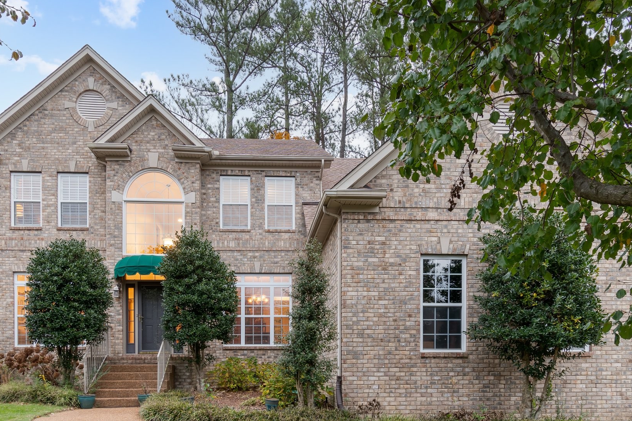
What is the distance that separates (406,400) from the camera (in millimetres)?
9560

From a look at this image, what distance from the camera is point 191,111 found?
77.7 ft

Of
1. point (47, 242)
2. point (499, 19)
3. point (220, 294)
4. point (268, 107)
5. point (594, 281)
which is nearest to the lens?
point (499, 19)

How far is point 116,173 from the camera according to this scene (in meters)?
14.0

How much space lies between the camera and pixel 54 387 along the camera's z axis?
11418mm

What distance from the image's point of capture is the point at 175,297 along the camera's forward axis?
1095 centimetres

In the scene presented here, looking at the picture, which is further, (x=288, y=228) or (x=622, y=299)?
(x=288, y=228)

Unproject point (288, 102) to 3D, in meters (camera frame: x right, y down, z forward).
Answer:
(-1.51, -5.74, 25.04)

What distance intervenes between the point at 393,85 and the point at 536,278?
9.18ft

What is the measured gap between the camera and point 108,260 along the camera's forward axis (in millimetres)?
13660

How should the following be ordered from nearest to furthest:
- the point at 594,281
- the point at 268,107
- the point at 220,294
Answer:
the point at 594,281
the point at 220,294
the point at 268,107

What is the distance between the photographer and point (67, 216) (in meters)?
14.3

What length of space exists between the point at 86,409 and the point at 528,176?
10.7m

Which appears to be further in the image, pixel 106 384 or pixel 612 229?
pixel 106 384

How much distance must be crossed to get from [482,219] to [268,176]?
10.8m

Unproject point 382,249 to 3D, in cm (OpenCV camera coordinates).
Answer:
(138, 83, 995)

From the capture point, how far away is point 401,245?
1003cm

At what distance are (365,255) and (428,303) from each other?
1687mm

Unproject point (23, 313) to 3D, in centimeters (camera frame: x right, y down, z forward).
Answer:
(-901, 315, 1380)

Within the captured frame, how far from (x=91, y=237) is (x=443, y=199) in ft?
34.7

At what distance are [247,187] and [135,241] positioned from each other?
12.8ft

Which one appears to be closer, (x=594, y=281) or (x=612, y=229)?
(x=612, y=229)

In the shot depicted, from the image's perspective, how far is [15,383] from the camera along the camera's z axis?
11320 millimetres
